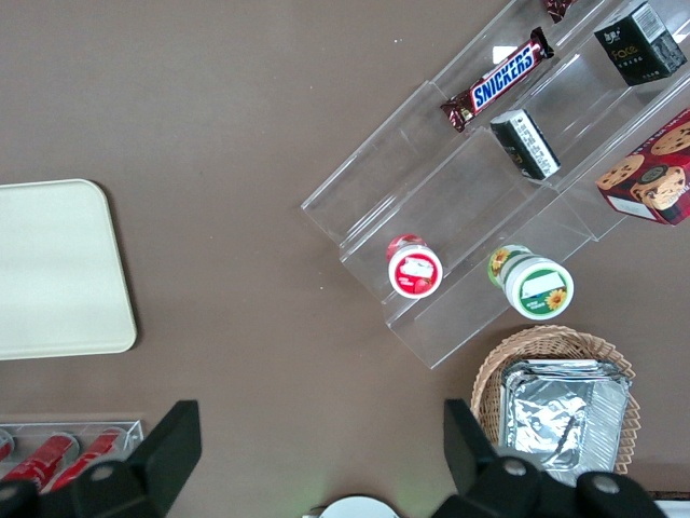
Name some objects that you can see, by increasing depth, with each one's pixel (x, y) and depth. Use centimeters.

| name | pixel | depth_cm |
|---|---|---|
| white round object | [539, 288] | 34.9 |
| white cup with red label | [415, 271] | 38.4 |
| black small box | [516, 132] | 41.2 |
| chocolate bar | [465, 106] | 47.2 |
| clear plastic bin | [435, 327] | 56.2 |
| clear acrylic stepped rack | [463, 194] | 58.0 |
| round wicker basket | [538, 342] | 62.0 |

